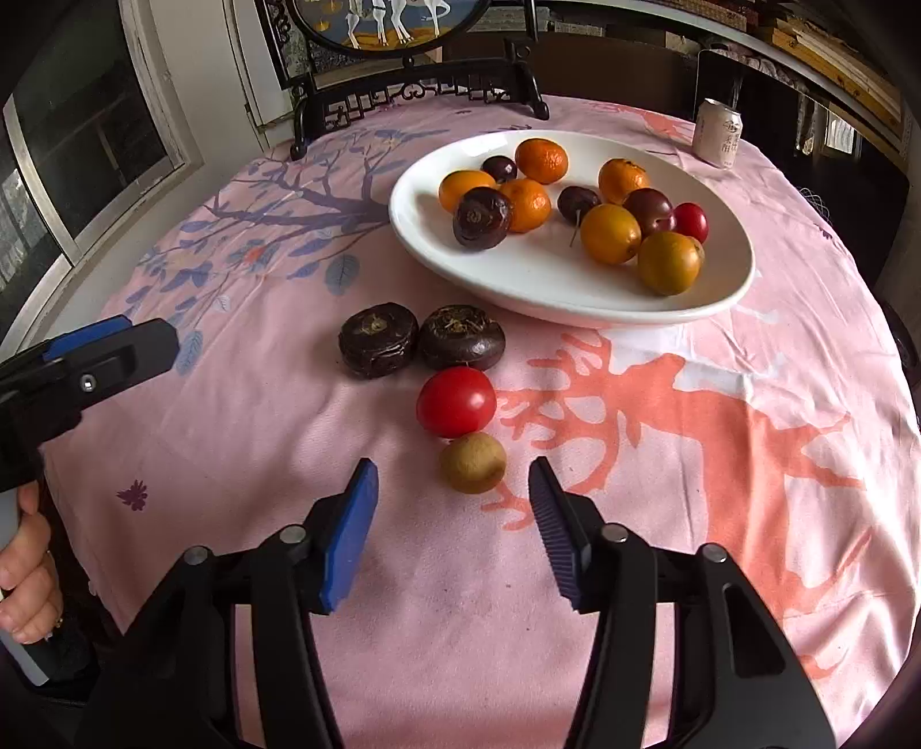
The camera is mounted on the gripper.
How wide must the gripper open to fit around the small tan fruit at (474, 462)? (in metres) 0.025
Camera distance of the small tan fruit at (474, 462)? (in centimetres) 12.6
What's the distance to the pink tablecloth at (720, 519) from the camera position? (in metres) 0.113
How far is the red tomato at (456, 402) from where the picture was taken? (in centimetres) 13.7
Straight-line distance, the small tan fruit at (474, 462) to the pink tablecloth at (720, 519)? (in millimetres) 113
